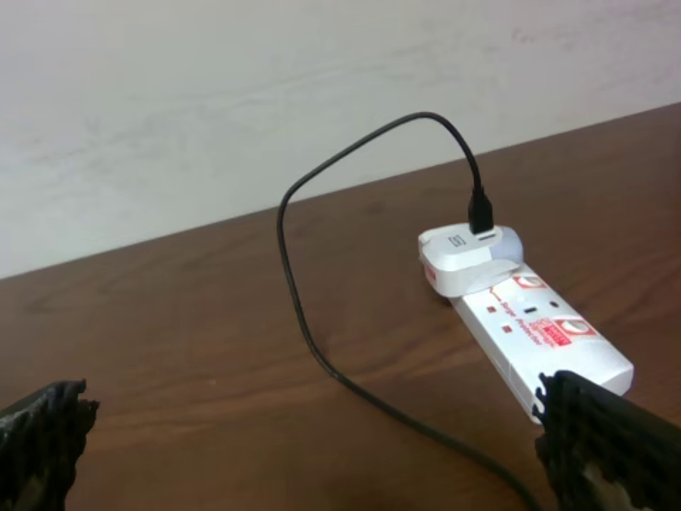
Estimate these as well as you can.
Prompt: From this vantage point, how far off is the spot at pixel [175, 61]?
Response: The camera is 51.4 centimetres from the spot at pixel [175, 61].

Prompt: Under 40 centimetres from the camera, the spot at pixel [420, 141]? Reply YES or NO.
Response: NO

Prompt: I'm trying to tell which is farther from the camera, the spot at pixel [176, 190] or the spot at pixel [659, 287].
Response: The spot at pixel [176, 190], it's more distant.

